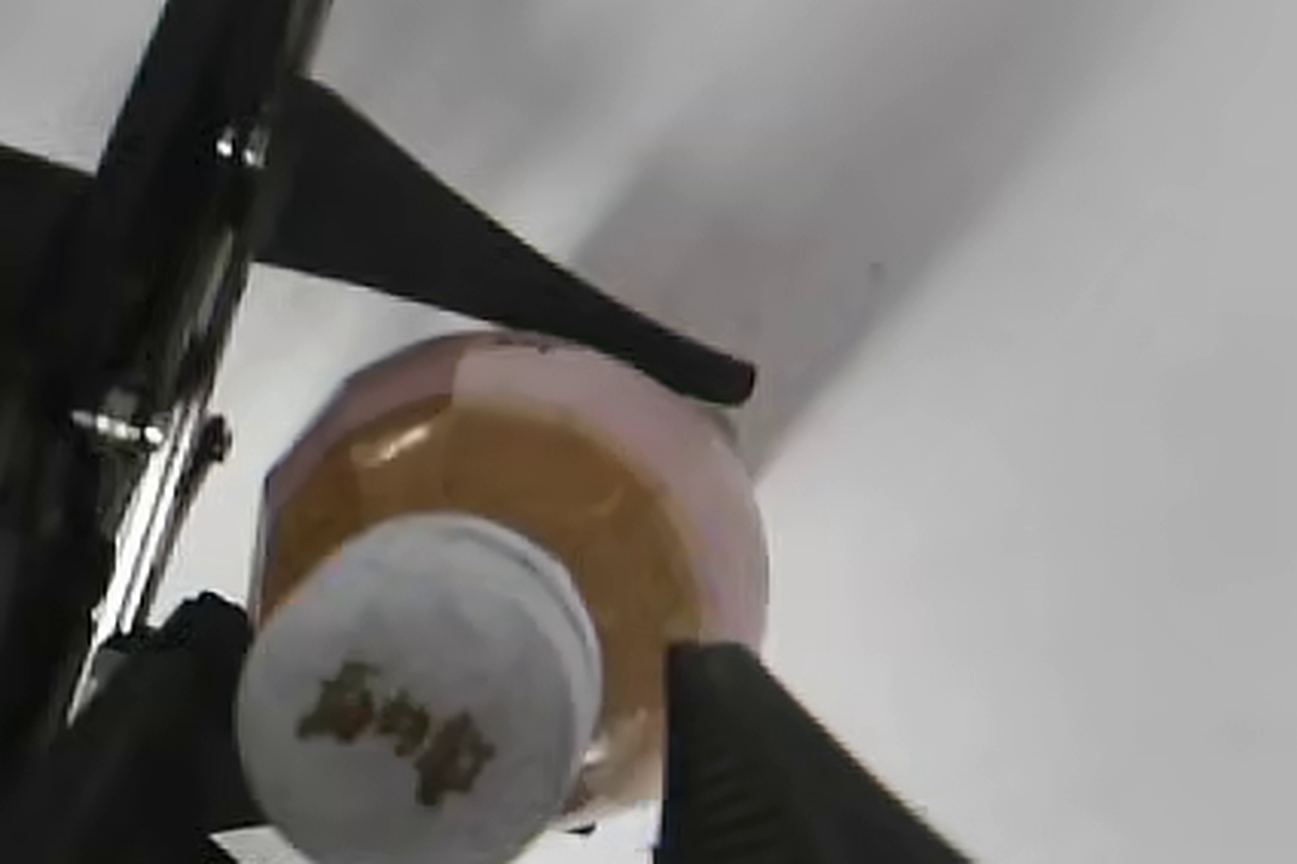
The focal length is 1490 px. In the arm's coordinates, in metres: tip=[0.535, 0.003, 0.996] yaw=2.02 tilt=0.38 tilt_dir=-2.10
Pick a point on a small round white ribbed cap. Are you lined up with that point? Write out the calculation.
Small round white ribbed cap: at (422, 688)
Where the gripper would land: (431, 766)
Offset right in the image ≈ 0.000 m
Offset up in the image ≈ 0.007 m
Image right, in the arm's axes = (cos(yaw), sin(yaw)) = (cos(2.02), sin(2.02)) = (-0.434, 0.901)
Image up, in the arm's axes = (-sin(yaw), cos(yaw)) = (-0.901, -0.434)
Move = offset right * image right + offset up * image up = 0.000 * (-0.434, 0.901) + 0.007 * (-0.901, -0.434) = (-0.006, -0.003) m
Goal = tip + move = (0.535, 0.003) + (-0.006, -0.003) = (0.529, 0.000) m
Length of the move = sqrt((-0.006)^2 + (-0.003)^2) = 0.007 m
Lined up (within 0.02 m)? 0.007 < 0.02, so yes
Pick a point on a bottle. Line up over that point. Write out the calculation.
Bottle: at (605, 514)
Where the gripper would land: (431, 766)
Offset right in the image ≈ 0.011 m
Offset up in the image ≈ 0.016 m
Image right, in the arm's axes = (cos(yaw), sin(yaw)) = (cos(2.02), sin(2.02)) = (-0.434, 0.901)
Image up, in the arm's axes = (-sin(yaw), cos(yaw)) = (-0.901, -0.434)
Move = offset right * image right + offset up * image up = 0.011 * (-0.434, 0.901) + 0.016 * (-0.901, -0.434) = (-0.019, 0.003) m
Goal = tip + move = (0.535, 0.003) + (-0.019, 0.003) = (0.516, 0.006) m
Length of the move = sqrt((-0.019)^2 + 0.003^2) = 0.019 m
Lined up already (within 0.02 m)? 0.019 < 0.02, so yes
